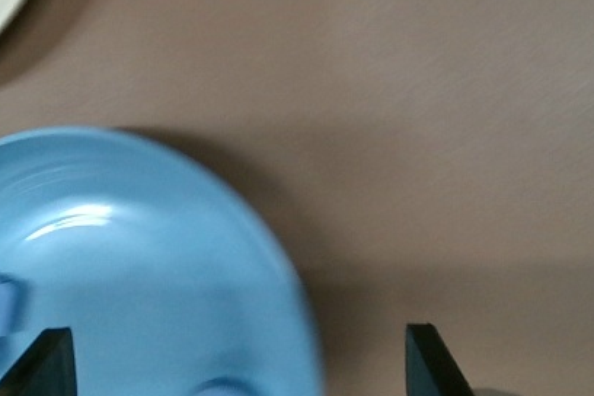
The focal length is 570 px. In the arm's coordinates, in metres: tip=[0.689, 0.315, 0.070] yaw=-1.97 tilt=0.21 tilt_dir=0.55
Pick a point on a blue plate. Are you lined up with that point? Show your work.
Blue plate: pixel (95, 232)
Going straight down, the gripper lands at: (274, 283)
Offset right in the picture ≈ -0.081 m
Offset up in the picture ≈ 0.017 m
Picture right, in the arm's axes = (cos(yaw), sin(yaw)) = (cos(-1.97), sin(-1.97)) = (-0.389, -0.921)
Picture up, in the arm's axes = (-sin(yaw), cos(yaw)) = (0.921, -0.389)
Move = offset right × picture right + offset up × picture up = -0.081 × (-0.389, -0.921) + 0.017 × (0.921, -0.389) = (0.047, 0.068) m
New position = tip + move = (0.689, 0.315) + (0.047, 0.068) = (0.736, 0.383) m
Distance to move = √(0.047² + 0.068²) = 0.083 m
Lined up (within 0.02 m)? 0.083 ≥ 0.02, so no
